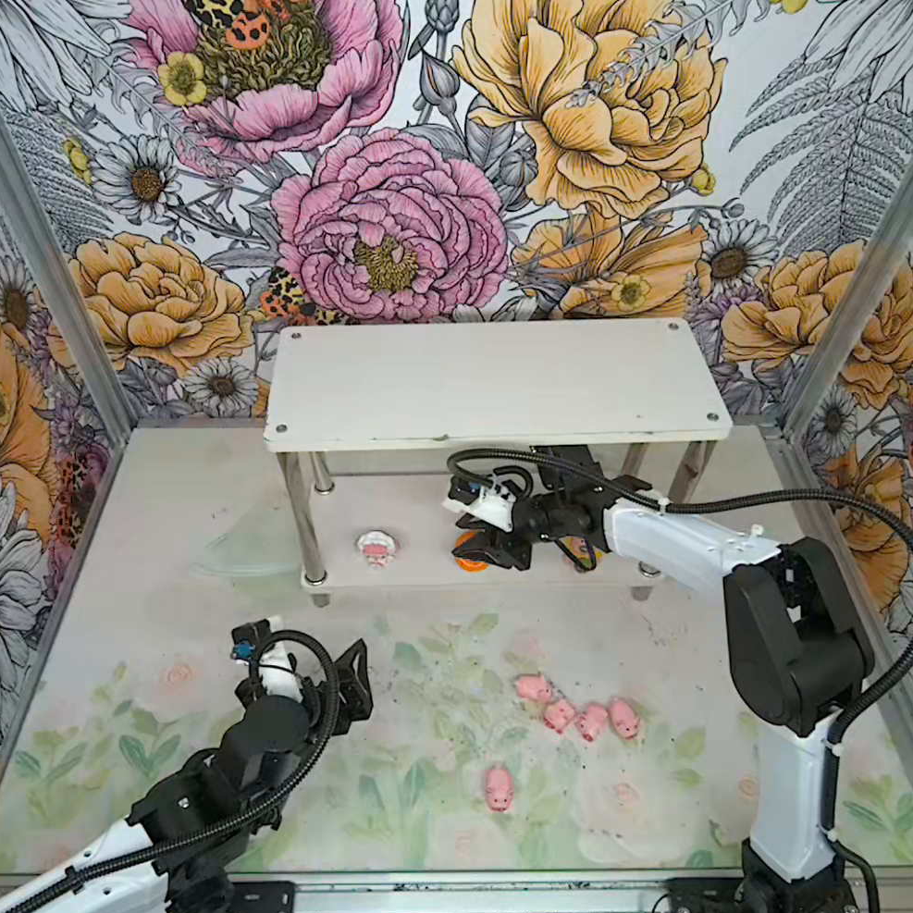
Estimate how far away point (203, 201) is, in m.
0.957
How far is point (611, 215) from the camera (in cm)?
98.3
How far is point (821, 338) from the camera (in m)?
1.147
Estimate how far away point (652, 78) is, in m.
0.853
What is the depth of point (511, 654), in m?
0.954
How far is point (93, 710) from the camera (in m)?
0.896
